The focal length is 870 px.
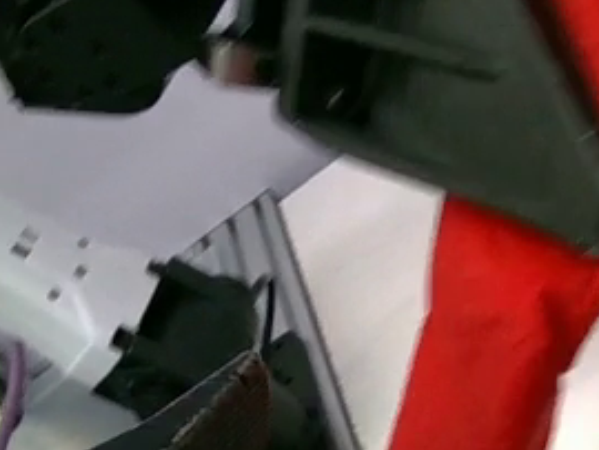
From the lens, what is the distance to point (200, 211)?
825 millimetres

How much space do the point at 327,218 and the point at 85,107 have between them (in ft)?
1.397

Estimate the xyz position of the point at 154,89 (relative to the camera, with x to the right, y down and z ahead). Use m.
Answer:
(-0.047, -0.045, 0.305)

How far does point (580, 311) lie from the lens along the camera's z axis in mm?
133

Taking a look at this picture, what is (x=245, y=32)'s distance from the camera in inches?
7.39

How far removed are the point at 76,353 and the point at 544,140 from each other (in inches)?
14.53

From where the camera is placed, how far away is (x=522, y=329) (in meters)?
0.137

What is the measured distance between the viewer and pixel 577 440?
0.424 meters

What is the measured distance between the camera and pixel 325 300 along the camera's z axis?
2.133ft

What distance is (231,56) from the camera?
0.614ft

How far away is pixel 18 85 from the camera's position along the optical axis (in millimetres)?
315

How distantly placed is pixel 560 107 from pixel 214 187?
69.6cm

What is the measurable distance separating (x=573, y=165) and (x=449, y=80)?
3.4 centimetres

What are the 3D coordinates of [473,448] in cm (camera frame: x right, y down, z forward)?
(3.0, 3.8, 14.5)

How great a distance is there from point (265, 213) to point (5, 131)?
21.8cm

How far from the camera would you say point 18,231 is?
0.460 m

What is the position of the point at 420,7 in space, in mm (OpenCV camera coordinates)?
(22, -40, 161)
